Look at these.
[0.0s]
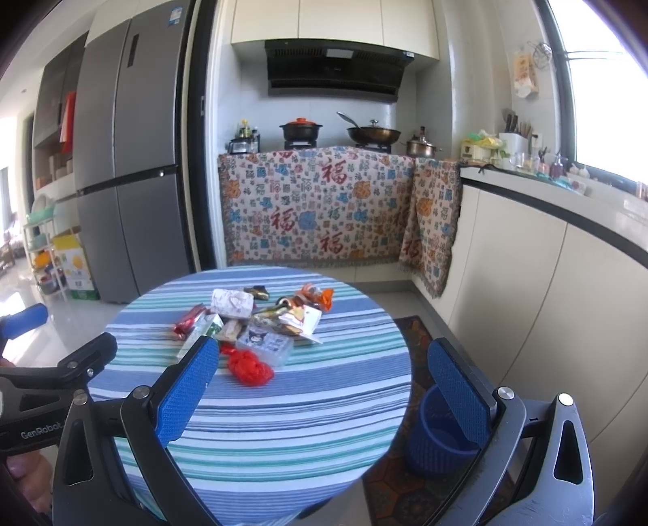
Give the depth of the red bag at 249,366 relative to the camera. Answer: 34.2 centimeters
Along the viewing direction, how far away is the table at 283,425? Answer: 28.4 centimeters
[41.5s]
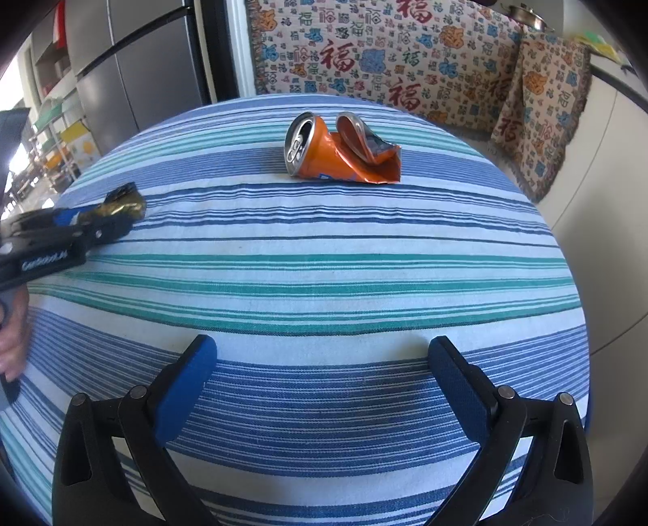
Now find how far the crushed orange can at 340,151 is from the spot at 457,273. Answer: 11.0 centimeters
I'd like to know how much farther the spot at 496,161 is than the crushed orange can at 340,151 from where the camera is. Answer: 63.9 centimeters
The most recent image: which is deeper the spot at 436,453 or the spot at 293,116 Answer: The spot at 293,116
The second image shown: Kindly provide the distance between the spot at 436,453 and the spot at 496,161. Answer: 113.2 centimeters
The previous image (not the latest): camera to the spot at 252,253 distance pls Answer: 120.9 centimeters
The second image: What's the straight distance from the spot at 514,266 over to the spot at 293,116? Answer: 28.8 centimeters
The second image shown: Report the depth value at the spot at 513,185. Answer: 19.7 centimeters
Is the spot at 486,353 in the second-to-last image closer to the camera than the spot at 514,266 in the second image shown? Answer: No
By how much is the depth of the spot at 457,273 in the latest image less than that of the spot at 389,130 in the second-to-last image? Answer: 104.0 centimeters
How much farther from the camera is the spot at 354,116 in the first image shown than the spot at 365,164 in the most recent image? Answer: 129.4 centimeters
